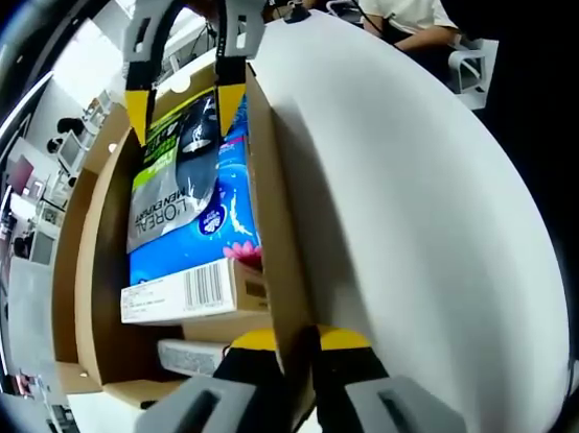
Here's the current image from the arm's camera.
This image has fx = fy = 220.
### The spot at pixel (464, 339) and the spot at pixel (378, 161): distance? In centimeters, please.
Around 16.2 centimeters.

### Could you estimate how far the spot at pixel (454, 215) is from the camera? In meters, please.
Somewhere near 0.137 meters.

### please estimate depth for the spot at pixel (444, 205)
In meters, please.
Around 0.143 meters.

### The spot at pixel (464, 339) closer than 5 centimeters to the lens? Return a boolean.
False

